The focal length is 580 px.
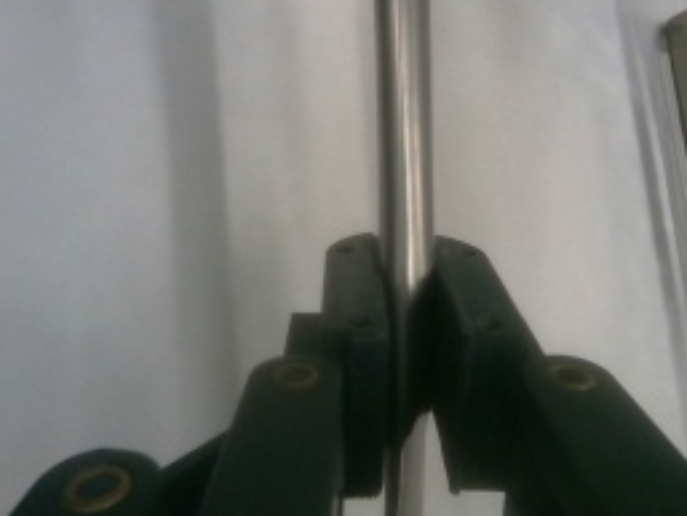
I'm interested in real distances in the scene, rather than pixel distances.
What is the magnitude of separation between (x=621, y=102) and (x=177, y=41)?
0.16 metres

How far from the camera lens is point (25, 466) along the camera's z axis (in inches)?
4.20

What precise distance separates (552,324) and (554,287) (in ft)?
0.04

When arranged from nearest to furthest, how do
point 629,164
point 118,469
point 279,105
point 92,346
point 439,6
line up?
point 118,469 → point 92,346 → point 279,105 → point 439,6 → point 629,164

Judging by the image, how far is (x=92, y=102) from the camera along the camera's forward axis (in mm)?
122

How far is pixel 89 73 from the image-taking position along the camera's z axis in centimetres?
12.3

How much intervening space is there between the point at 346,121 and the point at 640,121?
12.5cm

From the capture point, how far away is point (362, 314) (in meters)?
0.08

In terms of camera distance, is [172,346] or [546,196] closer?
[172,346]

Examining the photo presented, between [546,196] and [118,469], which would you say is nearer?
[118,469]

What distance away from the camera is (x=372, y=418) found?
0.07 meters

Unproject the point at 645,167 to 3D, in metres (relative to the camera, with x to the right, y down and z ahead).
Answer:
(0.110, -0.033, 0.209)

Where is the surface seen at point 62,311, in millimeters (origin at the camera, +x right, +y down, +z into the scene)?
(-54, 10, 113)

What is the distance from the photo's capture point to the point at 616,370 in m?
0.18

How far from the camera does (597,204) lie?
7.59 inches

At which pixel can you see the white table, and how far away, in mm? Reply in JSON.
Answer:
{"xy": [54, 164], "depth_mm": 117}

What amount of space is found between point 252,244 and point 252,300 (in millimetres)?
13

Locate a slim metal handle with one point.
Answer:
(399,84)

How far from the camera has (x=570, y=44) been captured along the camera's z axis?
0.657 feet
